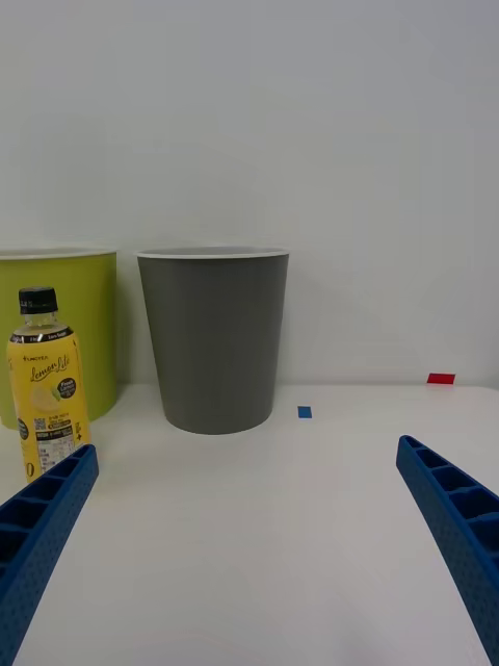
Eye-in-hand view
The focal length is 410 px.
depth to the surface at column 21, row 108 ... 22.8 inches
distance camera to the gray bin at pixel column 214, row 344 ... 19.3 inches
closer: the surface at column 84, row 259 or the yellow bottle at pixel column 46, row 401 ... the yellow bottle at pixel column 46, row 401
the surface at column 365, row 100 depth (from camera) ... 22.3 inches
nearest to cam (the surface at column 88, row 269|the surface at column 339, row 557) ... the surface at column 339, row 557
